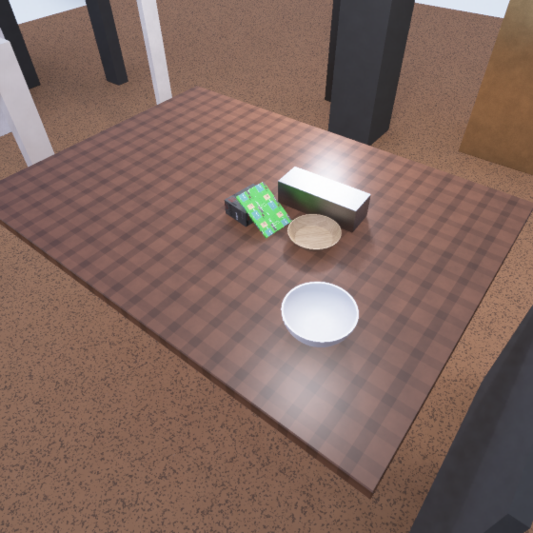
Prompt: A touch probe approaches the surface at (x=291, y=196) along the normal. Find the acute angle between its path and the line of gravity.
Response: 90°

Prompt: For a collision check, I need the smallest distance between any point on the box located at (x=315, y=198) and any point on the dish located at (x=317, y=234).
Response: 7mm

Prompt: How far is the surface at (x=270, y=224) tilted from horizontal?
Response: 33°

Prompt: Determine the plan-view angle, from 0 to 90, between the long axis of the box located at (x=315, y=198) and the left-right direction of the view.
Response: 35°

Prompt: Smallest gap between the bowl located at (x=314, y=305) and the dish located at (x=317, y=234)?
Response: 123mm

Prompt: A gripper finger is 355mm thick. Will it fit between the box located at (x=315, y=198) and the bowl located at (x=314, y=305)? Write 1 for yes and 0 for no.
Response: 0

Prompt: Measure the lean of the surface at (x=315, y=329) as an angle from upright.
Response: 90°

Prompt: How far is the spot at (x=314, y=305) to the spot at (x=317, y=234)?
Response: 214mm

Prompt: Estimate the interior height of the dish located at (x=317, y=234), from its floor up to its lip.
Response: 20mm

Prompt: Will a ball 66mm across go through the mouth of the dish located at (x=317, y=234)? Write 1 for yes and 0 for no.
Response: 1

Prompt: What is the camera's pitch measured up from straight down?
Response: 45°

